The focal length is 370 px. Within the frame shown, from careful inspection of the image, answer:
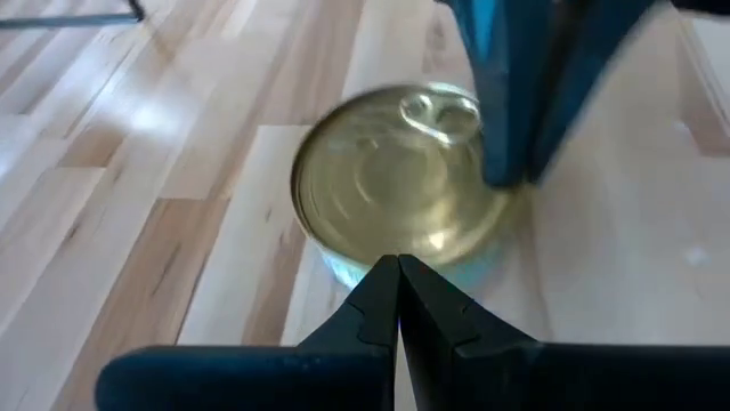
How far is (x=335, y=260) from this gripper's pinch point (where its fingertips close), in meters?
0.048

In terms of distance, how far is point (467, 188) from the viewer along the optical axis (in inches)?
6.13

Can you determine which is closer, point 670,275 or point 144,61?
point 670,275

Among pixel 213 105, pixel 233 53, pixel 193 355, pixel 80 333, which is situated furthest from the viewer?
pixel 233 53

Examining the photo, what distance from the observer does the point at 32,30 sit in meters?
0.315

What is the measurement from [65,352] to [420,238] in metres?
0.157

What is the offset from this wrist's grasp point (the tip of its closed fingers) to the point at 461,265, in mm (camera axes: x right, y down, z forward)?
(27, 3, 36)

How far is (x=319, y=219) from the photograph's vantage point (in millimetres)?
162

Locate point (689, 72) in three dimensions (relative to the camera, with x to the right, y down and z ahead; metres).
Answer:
(0.156, -0.066, 0.177)

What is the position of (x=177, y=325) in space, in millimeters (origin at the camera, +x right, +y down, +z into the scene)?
(-79, 49, 152)

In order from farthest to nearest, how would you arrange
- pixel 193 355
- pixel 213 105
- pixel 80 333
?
pixel 213 105 > pixel 80 333 > pixel 193 355

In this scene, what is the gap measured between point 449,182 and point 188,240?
12.4 cm

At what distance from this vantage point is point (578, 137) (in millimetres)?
168

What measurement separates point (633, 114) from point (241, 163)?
193 millimetres

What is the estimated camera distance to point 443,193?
15.6cm

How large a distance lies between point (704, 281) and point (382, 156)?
127mm

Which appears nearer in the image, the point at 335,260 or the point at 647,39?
the point at 335,260

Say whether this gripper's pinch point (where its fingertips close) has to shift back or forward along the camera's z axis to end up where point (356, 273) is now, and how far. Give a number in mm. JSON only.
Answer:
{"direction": "forward", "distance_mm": 39}

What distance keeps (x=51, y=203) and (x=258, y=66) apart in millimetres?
141

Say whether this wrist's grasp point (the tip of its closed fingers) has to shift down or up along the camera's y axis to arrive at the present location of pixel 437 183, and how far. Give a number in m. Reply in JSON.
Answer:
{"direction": "up", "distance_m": 0.030}

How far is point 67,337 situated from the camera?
15.8 centimetres

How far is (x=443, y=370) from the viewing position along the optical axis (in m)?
0.065

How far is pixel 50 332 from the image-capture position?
0.526ft

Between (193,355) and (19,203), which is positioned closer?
(193,355)

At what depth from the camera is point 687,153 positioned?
0.155 metres

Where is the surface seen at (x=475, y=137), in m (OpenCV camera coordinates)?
(0.048, -0.031, 0.163)

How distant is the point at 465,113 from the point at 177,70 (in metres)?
0.200
